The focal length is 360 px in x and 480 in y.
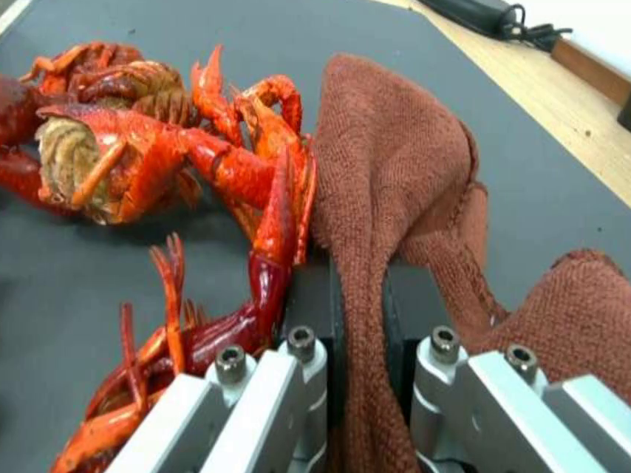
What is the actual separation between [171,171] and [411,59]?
0.959 feet

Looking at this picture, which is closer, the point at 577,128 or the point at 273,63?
the point at 273,63

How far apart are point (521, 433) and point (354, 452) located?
4.5cm

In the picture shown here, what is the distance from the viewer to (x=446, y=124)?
0.494 feet

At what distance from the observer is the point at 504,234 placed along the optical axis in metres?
0.20

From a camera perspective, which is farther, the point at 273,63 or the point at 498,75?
the point at 498,75

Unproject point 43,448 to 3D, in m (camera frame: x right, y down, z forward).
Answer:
(-0.071, 0.042, 0.094)

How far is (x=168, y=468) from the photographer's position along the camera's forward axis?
0.209 feet

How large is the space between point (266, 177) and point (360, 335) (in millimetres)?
56

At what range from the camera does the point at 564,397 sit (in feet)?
0.23

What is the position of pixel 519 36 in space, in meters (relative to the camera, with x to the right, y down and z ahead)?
(0.301, -0.221, 0.528)

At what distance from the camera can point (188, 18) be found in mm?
291

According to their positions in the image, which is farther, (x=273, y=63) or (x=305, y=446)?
(x=273, y=63)

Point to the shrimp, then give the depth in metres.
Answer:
(153, 148), 0.128 metres

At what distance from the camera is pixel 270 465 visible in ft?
0.21

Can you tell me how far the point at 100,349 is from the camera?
115 mm

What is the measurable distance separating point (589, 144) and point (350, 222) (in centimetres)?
33.2

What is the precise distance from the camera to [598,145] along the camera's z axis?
0.34 meters
